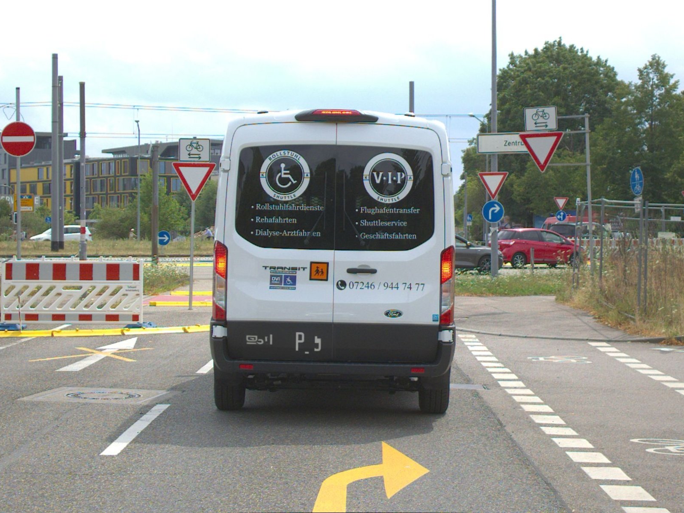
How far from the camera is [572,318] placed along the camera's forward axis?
2412 cm

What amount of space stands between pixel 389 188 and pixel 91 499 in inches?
152

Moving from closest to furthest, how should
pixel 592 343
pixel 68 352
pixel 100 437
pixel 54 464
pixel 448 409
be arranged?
pixel 54 464
pixel 100 437
pixel 448 409
pixel 68 352
pixel 592 343

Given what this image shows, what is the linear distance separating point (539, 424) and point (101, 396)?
13.6ft

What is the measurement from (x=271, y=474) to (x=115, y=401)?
4.44 m

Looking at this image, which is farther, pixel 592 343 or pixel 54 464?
pixel 592 343

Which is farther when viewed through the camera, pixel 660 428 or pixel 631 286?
pixel 631 286

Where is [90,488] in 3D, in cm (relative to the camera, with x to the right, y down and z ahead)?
(-152, 139, 887)

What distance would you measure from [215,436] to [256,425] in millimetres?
726

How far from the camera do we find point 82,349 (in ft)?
62.5

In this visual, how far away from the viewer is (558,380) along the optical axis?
15.9 meters

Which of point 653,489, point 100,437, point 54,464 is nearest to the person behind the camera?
point 653,489

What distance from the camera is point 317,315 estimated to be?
11268mm

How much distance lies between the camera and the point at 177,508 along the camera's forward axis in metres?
8.24

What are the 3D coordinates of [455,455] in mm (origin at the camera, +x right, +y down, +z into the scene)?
(807, 1402, 10386)

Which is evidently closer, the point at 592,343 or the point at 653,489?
the point at 653,489

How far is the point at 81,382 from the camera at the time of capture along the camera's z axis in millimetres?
14869

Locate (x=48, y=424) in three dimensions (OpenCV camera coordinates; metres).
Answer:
(-2.33, 1.32, 11.64)

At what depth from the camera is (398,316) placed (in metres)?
11.1

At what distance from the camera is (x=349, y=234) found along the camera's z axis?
11.2m

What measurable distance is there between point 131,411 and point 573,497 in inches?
198

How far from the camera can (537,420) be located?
41.1 feet

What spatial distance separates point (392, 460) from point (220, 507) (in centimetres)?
210
